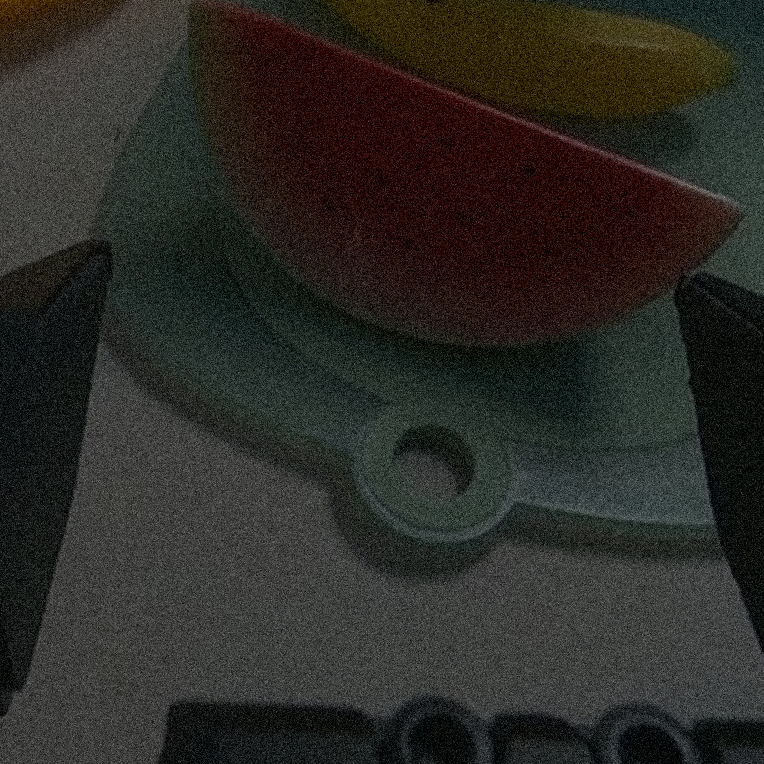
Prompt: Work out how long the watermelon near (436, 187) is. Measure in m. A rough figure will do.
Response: 0.10 m.

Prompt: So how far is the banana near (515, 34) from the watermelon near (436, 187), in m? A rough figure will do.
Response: 0.09 m.

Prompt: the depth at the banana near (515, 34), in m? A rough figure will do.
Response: 0.27 m.

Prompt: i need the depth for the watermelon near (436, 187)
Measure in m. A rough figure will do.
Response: 0.21 m.

